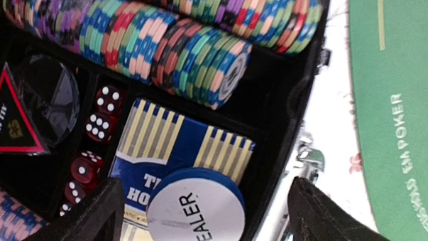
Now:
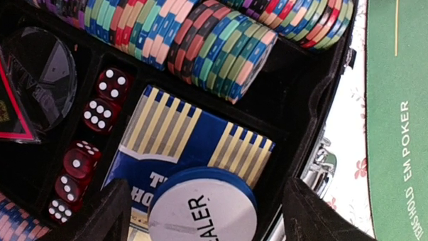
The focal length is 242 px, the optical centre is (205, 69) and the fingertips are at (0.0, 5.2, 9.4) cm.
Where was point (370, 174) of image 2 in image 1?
[365, 168]
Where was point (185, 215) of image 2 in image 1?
[178, 211]
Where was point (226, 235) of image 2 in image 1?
[217, 229]
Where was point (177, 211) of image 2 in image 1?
[171, 208]
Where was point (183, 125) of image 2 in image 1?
[169, 131]
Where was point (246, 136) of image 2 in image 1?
[226, 137]
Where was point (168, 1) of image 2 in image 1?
[146, 25]
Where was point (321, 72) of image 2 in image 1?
[298, 74]
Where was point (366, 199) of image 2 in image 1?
[364, 193]
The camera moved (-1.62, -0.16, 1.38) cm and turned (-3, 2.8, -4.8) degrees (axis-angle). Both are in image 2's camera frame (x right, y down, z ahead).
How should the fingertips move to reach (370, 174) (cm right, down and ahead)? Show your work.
Match in image 1: (365, 168)
Lens distortion: too large to triangulate
Estimated depth ≈ 14.0 cm
Right of the camera ≈ 12.2 cm
Down from the camera ≈ 7.8 cm
From the fingertips = (right, down, depth) − fingertips = (12.2, 7.8, 14.0) − (0.0, 5.2, 9.4) = (12.2, 2.6, 4.6) cm
If I closed now, would that point be between the fingertips? no
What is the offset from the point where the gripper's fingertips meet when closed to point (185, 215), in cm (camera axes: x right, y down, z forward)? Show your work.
Match in image 1: (178, 211)
Lens distortion: too large to triangulate
Estimated depth ≈ 8.7 cm
Right of the camera ≈ -0.8 cm
Down from the camera ≈ 6.0 cm
From the fingertips = (right, down, depth) − fingertips = (-0.8, 6.0, 8.7) − (0.0, 5.2, 9.4) = (-0.8, 0.8, -0.7) cm
If I closed now, would that point be between the fingertips? yes
